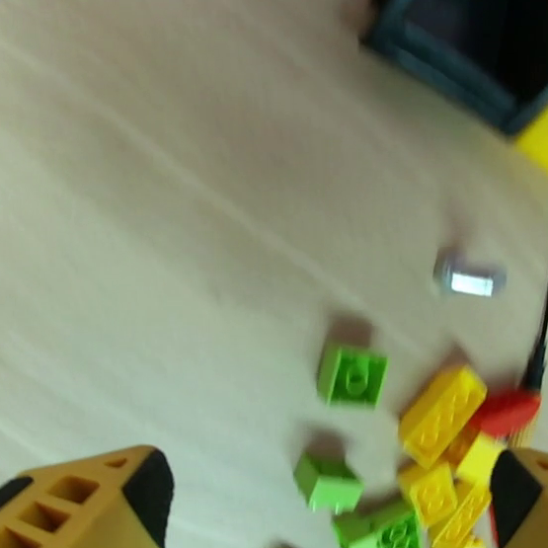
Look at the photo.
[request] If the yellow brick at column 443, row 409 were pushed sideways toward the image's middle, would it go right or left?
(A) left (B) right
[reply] (A)
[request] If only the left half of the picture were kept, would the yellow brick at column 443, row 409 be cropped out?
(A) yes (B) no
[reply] (A)
